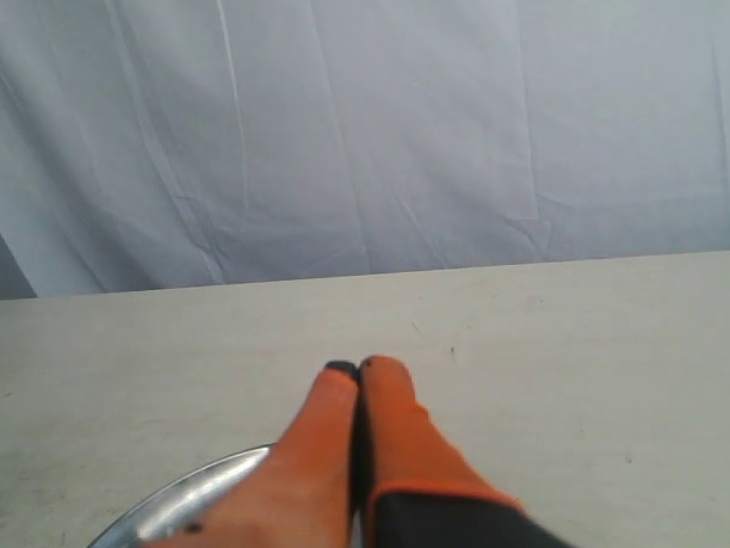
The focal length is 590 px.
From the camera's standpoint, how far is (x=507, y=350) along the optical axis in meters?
0.527

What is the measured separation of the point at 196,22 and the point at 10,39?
30.0 centimetres

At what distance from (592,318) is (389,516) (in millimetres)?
525

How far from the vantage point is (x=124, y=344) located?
677 millimetres

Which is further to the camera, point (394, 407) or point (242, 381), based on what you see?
point (242, 381)

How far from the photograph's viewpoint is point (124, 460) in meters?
0.485

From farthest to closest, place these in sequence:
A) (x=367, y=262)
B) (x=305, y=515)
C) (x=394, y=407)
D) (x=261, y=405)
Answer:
1. (x=367, y=262)
2. (x=261, y=405)
3. (x=394, y=407)
4. (x=305, y=515)

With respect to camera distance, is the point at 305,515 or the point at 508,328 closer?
the point at 305,515

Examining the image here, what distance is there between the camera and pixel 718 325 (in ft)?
1.662

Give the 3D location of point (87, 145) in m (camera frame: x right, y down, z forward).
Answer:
(-0.430, -0.200, 0.908)

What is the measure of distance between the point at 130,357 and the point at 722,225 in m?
0.713

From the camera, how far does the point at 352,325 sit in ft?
2.035

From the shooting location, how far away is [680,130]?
2.262 ft

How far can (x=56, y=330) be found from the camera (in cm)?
74.9

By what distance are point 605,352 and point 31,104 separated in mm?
870

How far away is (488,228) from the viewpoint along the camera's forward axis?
80.9 cm

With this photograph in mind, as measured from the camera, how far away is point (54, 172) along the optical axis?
3.114 ft

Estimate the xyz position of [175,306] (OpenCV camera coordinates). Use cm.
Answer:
(-23.9, 4.0, 74.8)

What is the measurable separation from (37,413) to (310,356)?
10.52 inches

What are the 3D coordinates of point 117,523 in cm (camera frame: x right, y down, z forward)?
(-16.2, 16.3, 39.7)

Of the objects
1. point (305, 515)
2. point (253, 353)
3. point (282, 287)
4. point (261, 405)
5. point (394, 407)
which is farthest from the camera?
point (282, 287)

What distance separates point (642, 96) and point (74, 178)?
834 mm

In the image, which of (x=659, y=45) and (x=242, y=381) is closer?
(x=242, y=381)
